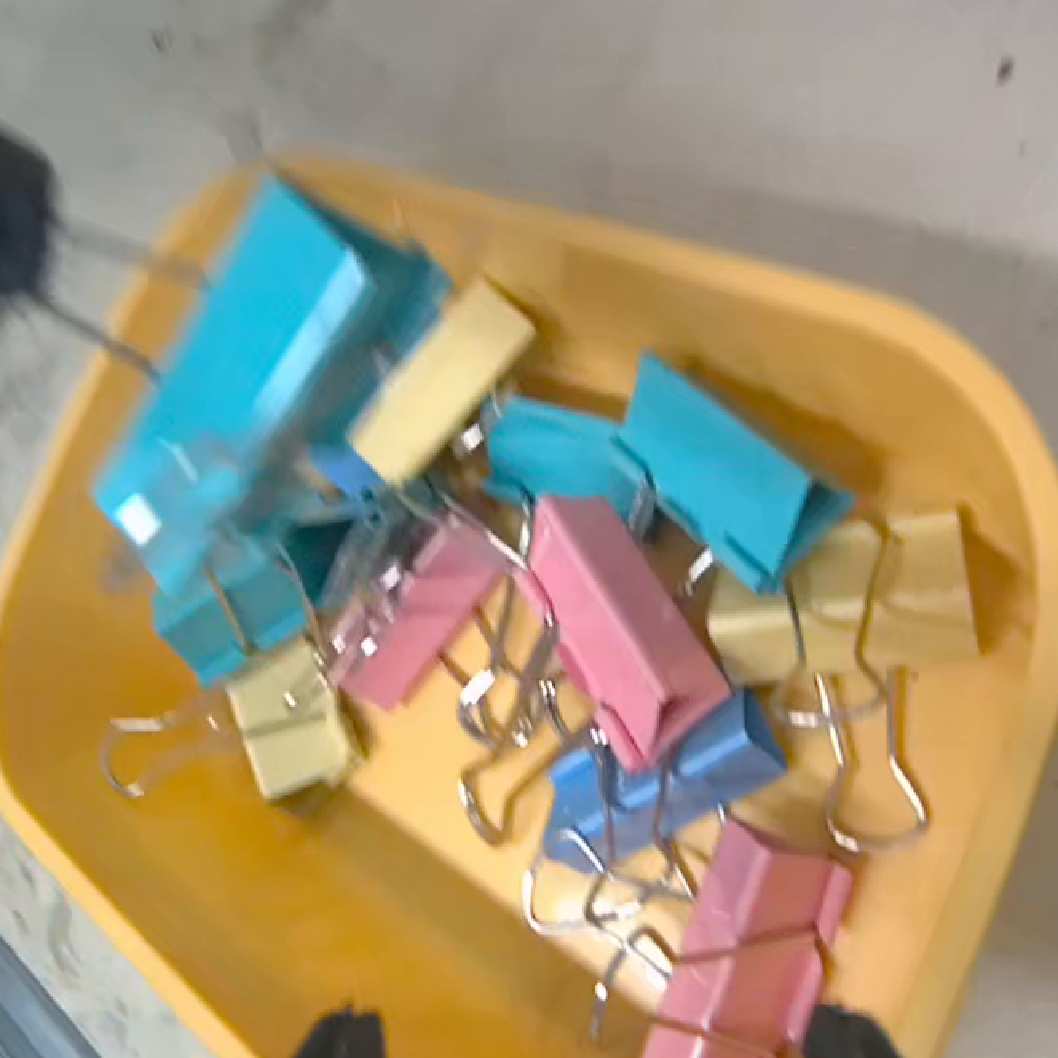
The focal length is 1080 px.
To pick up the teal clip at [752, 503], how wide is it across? 2.4 centimetres
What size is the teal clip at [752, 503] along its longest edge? 4.9 centimetres
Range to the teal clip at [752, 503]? 21.6 centimetres
